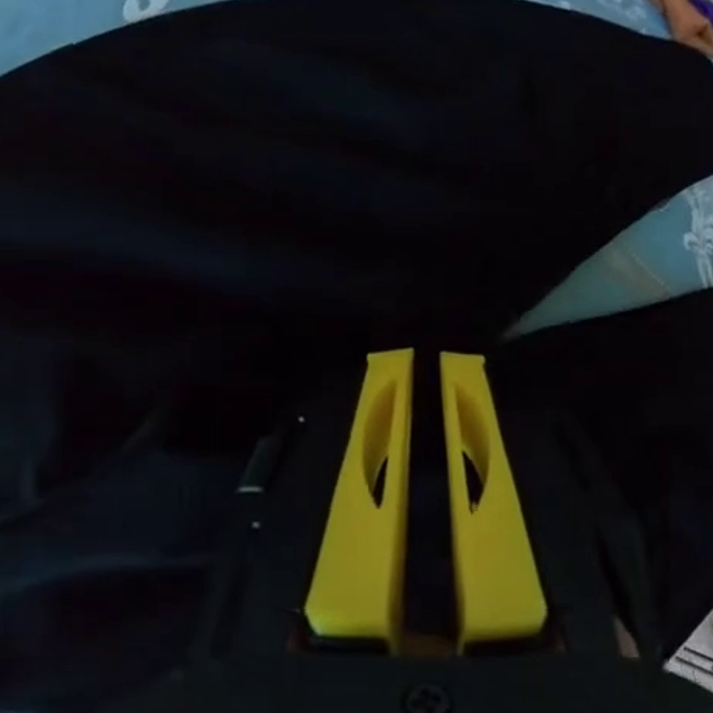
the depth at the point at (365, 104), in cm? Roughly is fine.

42

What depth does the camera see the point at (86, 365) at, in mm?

315

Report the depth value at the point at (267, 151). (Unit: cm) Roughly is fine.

39

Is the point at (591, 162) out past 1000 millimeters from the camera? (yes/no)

No

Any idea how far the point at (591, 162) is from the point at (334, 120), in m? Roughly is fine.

0.34

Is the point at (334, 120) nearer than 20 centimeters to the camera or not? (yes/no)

No

